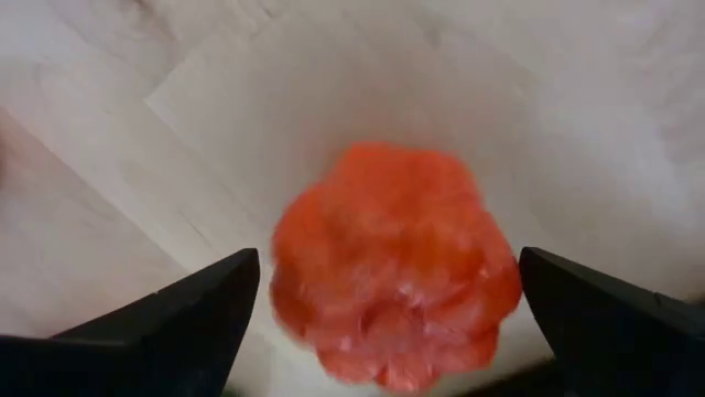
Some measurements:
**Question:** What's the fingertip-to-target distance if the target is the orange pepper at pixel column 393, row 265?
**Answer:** approx 0.7 in

